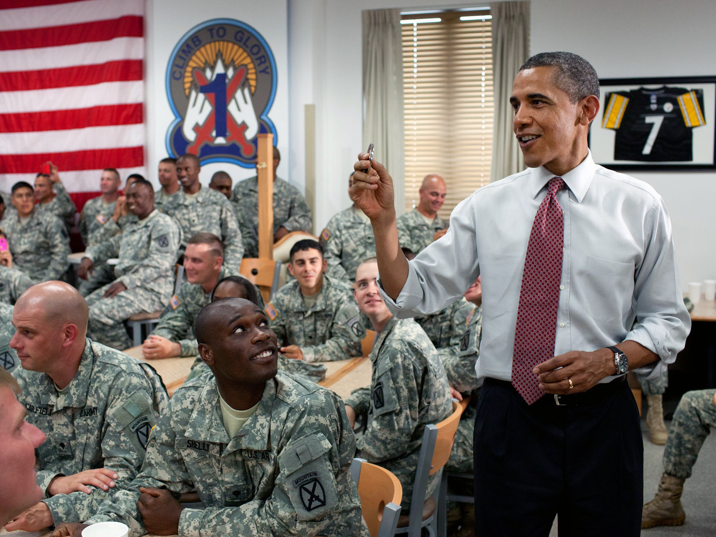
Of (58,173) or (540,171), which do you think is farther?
(58,173)

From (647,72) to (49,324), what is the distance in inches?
217

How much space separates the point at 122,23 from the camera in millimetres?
6940

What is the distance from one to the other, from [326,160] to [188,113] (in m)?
1.47

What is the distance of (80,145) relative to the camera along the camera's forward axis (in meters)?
7.34

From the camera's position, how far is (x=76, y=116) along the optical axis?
7325 millimetres

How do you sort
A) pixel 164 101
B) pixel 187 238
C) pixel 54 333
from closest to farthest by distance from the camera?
pixel 54 333 < pixel 187 238 < pixel 164 101

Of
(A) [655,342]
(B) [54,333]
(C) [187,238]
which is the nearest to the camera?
(A) [655,342]

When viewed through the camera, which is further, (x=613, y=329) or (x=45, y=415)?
(x=45, y=415)

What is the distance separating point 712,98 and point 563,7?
1471mm

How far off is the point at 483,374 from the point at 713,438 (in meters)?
3.74

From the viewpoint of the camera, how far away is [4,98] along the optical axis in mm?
7559

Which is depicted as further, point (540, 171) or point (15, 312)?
point (15, 312)

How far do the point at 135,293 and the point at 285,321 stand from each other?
1503mm

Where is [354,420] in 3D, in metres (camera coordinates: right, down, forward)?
(-0.02, 0.59, 2.65)

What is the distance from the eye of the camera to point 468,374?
2.88 metres

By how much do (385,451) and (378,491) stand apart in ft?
1.64

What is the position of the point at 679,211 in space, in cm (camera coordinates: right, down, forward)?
(276, -49, 595)

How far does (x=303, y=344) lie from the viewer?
381cm

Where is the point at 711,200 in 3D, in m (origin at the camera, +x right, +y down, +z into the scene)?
(3.00, -0.58, 5.89)

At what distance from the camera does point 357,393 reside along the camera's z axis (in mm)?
2759

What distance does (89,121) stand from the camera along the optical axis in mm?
7264

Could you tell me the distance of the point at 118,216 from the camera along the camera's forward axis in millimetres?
6451
